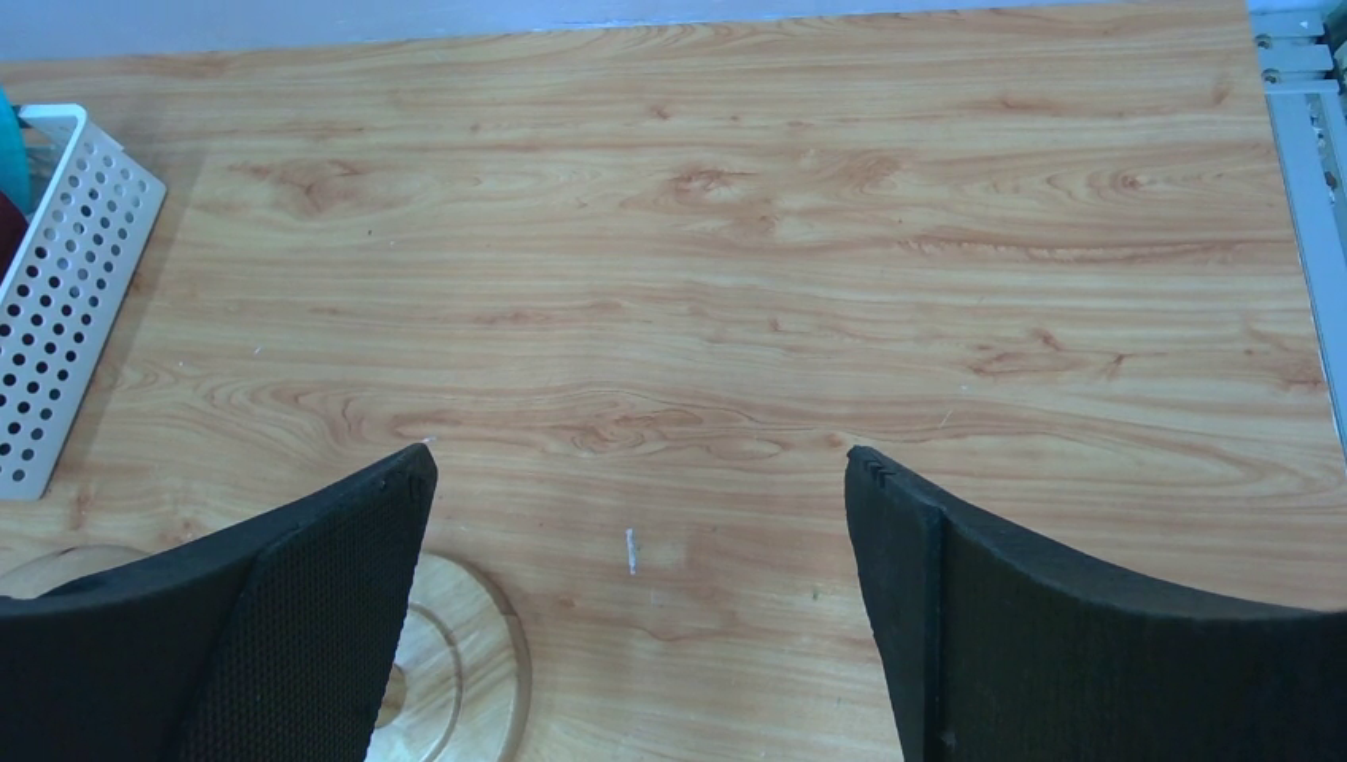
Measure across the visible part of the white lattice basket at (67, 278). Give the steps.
True size ~ 24.2 cm
Opposite edges: (61, 449), (94, 124)
Apparent size = sqrt((94 - 61)**2 + (449 - 124)**2) = 327 px
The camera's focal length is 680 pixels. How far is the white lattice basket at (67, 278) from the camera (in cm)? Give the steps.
Distance from the camera = focal length * true size / apparent size = 680 * 24.2 / 327 = 50.3 cm
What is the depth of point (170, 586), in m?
0.073
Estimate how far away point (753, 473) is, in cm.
40.6
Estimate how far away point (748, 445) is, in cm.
41.2
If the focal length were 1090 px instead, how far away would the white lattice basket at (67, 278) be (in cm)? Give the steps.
Distance from the camera = focal length * true size / apparent size = 1090 * 24.2 / 327 = 80.7 cm
